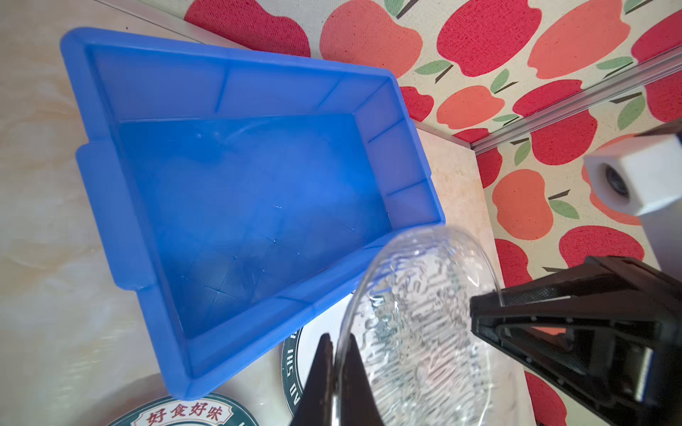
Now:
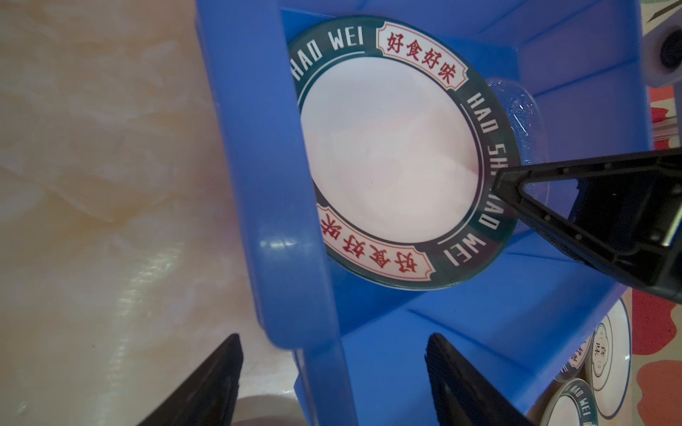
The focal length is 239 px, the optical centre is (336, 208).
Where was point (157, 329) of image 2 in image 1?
[84, 334]
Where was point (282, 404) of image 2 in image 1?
hidden
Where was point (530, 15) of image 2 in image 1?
[342, 95]
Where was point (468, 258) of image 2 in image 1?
hidden
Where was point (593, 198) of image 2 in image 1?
moved
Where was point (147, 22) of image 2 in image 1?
[66, 146]
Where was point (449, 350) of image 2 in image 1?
on the gripper
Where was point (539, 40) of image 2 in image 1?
[360, 105]
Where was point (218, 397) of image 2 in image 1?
on the gripper
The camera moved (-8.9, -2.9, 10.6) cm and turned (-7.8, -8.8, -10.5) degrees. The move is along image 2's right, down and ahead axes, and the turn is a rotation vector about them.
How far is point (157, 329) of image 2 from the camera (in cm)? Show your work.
In image 1: (84, 334)
Lens distortion: small, but non-square pixels can throw off triangulation
Depth: about 12.6 cm
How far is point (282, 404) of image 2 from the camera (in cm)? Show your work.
In image 1: hidden, so can't triangulate
Depth: about 15.5 cm
